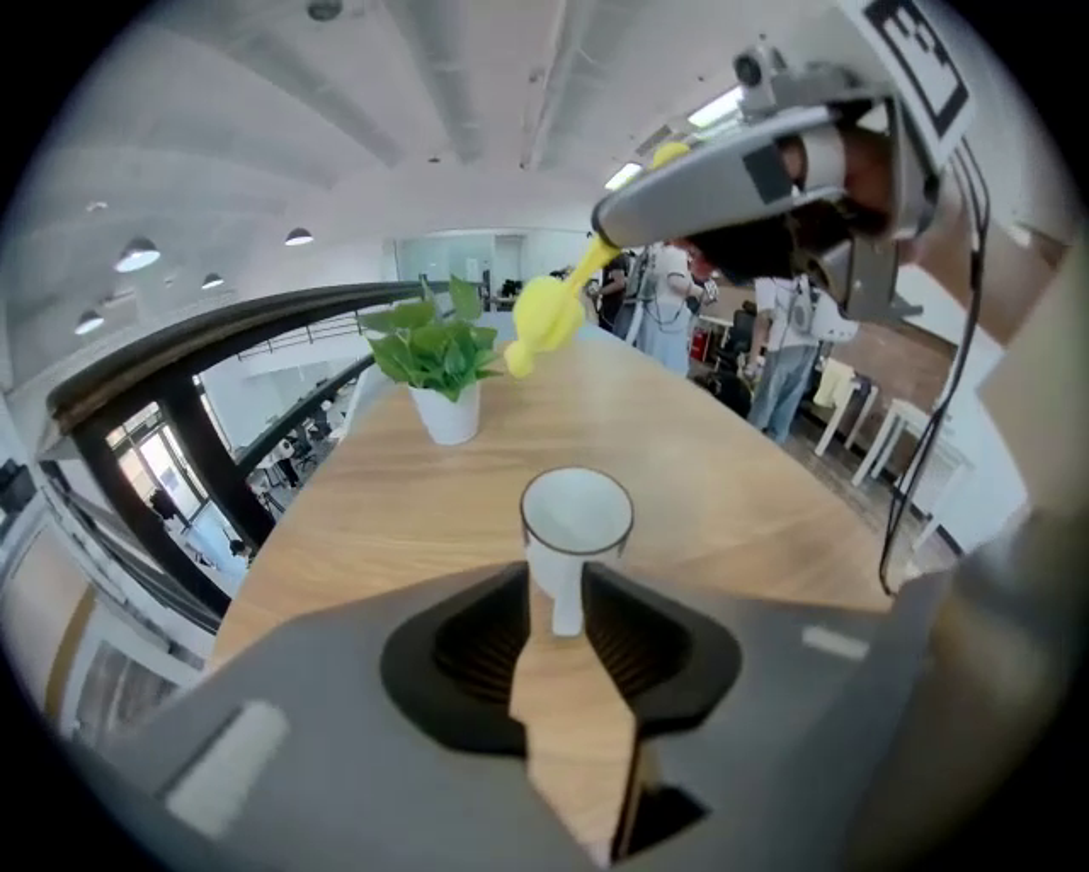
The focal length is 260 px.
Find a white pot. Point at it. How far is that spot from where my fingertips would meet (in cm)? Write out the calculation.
Where the fingertips would meet: pixel (568, 554), depth ≈ 11.0 cm
White pot: pixel (448, 416), depth ≈ 35.7 cm
Ahead = object depth − fingertip depth = 35.7 − 11.0 = 24.7 cm
Right of the fingertips ≈ -15.6 cm
Down from the fingertips ≈ -8.2 cm
Total distance = √(ahead² + right² + down²) = √(24.7² + (-15.6)² + (-8.2)²) = 30.3 cm
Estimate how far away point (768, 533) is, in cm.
25.3
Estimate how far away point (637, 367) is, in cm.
77.5
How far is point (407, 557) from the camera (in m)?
0.225
